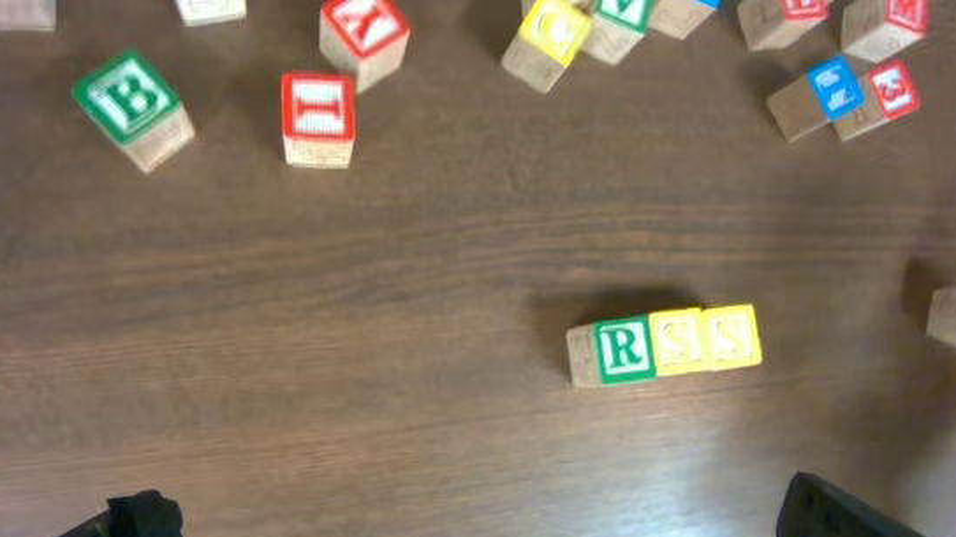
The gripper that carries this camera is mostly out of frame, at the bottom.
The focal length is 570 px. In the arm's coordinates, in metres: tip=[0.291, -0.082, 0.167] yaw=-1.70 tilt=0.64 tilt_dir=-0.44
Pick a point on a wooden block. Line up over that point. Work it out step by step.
Wooden block: at (317, 95)
Spot straight below the gripper: (373, 445)
Error right in the picture ≈ -0.033 m
Error up in the picture ≈ 0.152 m
Picture right, in the arm's axes = (cos(yaw), sin(yaw)) = (cos(-1.70), sin(-1.70)) = (-0.129, -0.992)
Picture up, in the arm's axes = (-sin(yaw), cos(yaw)) = (0.992, -0.129)
Move = error right × picture right + error up × picture up = -0.033 × (-0.129, -0.992) + 0.152 × (0.992, -0.129) = (0.155, 0.013) m
Target = tip + move = (0.291, -0.082) + (0.155, 0.013) = (0.446, -0.069) m
Distance to move = √(0.155² + 0.013²) = 0.156 m
Lined up before moving (within 0.02 m)? 0.156 ≥ 0.02, so no
